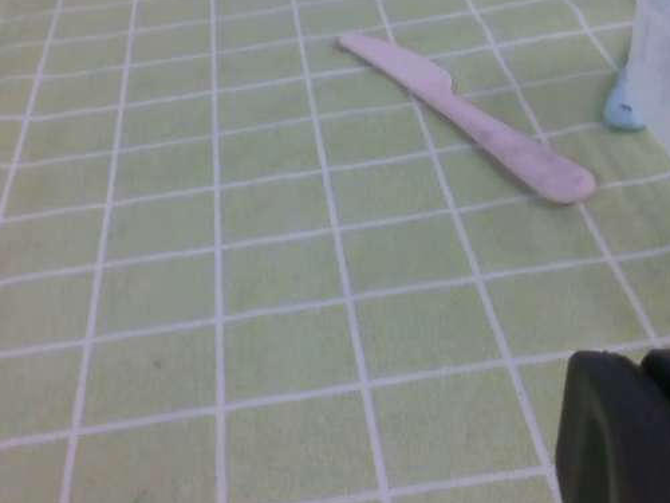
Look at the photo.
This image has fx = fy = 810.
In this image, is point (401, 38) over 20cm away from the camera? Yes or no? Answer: yes
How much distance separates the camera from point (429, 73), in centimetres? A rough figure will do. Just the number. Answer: 41
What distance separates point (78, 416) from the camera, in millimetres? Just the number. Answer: 279
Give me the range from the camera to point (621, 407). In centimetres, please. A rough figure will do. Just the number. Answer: 10
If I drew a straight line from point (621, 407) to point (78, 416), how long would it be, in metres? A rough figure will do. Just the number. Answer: 0.22
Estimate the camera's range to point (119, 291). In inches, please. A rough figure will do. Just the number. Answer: 13
